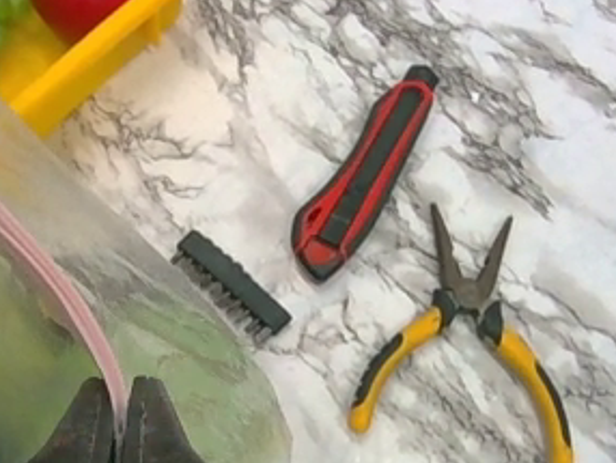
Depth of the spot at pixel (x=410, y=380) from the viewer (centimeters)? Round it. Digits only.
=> 47
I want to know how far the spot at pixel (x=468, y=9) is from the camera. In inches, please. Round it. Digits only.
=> 23
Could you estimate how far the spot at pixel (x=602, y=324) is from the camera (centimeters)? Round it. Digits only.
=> 51
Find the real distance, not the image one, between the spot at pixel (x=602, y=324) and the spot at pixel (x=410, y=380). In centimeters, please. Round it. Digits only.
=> 12
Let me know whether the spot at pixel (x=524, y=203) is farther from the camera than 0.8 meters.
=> Nope.
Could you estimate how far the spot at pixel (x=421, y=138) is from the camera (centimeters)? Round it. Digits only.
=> 55
